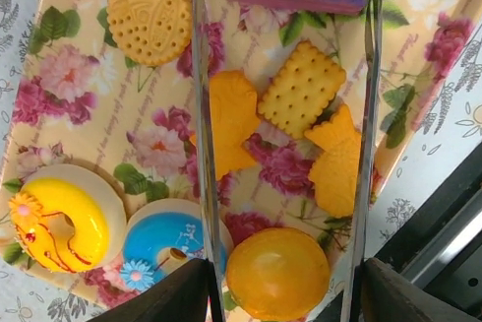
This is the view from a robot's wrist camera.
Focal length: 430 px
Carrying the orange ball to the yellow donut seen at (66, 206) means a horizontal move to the left in the frame.
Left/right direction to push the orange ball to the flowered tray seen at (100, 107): left.
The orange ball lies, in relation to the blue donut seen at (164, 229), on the right side of it in the image.
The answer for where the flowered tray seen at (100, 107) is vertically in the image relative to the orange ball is up.
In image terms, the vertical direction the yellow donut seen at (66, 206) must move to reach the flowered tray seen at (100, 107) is up.
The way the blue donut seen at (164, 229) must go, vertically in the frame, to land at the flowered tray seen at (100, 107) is up.
